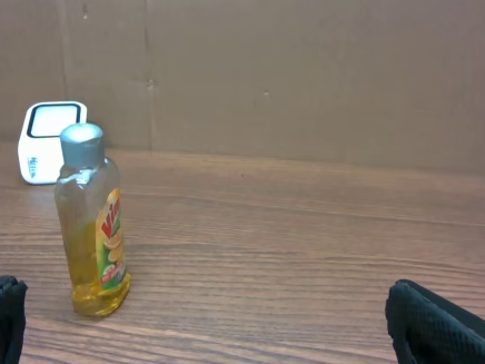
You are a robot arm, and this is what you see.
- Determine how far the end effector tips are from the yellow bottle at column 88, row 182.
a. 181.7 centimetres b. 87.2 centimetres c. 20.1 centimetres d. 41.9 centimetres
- c
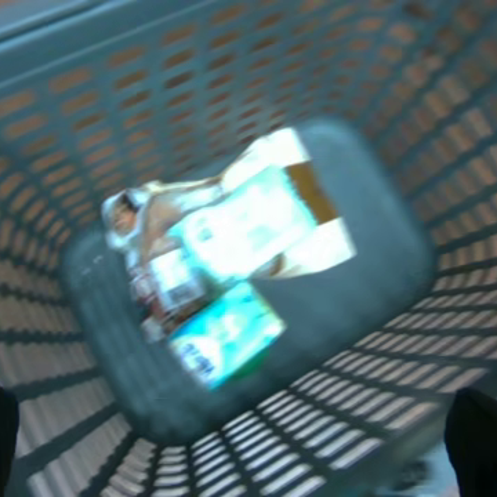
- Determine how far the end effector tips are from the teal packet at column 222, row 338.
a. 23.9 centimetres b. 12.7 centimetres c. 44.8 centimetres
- a
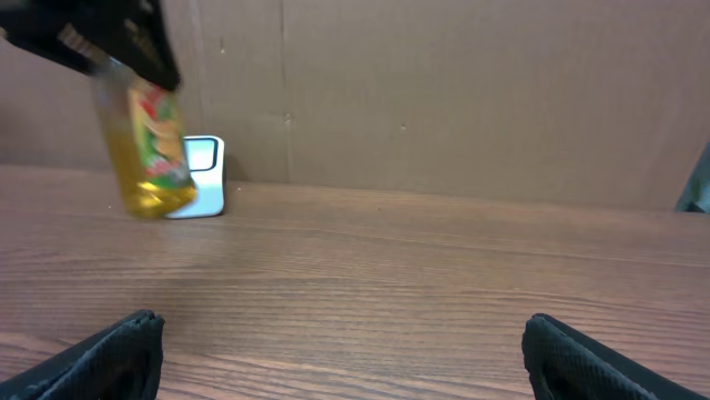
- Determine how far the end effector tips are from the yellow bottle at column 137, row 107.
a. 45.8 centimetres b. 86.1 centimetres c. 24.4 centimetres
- c
